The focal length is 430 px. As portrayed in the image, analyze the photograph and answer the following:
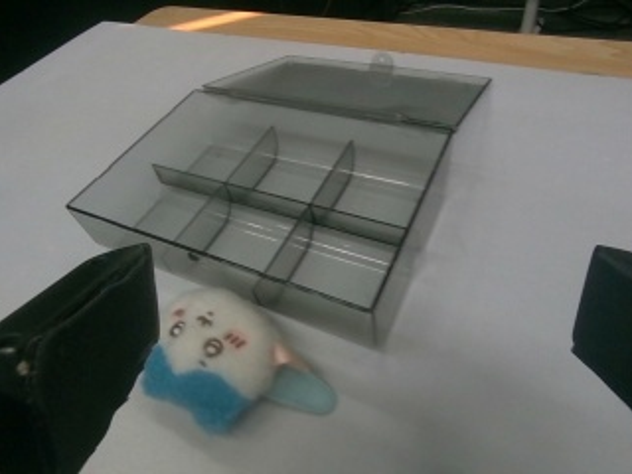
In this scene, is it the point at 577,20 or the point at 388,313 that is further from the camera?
the point at 577,20

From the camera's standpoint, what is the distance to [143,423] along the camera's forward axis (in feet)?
0.652

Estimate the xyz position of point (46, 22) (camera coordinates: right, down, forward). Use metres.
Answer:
(-0.422, -0.336, 0.672)

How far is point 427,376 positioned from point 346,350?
39 mm

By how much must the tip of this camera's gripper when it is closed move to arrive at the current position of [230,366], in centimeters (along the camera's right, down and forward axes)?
(-4.6, 4.8, 6.7)

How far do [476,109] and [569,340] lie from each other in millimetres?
188

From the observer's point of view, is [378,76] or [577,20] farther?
[577,20]

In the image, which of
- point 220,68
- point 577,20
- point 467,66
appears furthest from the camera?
point 577,20

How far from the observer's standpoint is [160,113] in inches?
14.93

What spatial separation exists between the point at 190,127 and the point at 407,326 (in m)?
0.206

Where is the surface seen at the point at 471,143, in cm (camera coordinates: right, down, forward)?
(10.7, -6.5, 29.4)

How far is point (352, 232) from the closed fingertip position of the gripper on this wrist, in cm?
13.0

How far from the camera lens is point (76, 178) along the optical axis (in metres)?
0.333

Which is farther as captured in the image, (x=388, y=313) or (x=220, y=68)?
(x=220, y=68)

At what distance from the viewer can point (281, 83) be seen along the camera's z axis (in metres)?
0.377

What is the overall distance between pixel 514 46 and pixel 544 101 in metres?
0.126

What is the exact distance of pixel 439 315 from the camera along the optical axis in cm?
21.3

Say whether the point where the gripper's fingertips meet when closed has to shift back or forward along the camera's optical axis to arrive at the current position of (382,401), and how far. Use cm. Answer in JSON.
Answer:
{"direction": "forward", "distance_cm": 7.7}

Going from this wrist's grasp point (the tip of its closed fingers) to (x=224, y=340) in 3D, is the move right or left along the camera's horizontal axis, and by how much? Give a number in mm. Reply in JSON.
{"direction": "left", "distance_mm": 49}

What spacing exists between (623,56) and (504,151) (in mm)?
193

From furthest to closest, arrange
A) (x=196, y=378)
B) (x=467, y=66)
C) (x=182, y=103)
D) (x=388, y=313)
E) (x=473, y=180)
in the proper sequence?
(x=467, y=66) → (x=182, y=103) → (x=473, y=180) → (x=388, y=313) → (x=196, y=378)

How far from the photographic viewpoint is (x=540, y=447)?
16.9cm

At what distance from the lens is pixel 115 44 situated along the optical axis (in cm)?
49.4

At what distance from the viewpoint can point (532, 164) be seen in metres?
0.271

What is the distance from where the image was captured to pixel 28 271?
275mm

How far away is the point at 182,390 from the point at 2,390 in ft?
0.443

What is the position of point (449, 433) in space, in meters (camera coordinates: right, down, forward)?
(0.056, 0.082, 0.177)
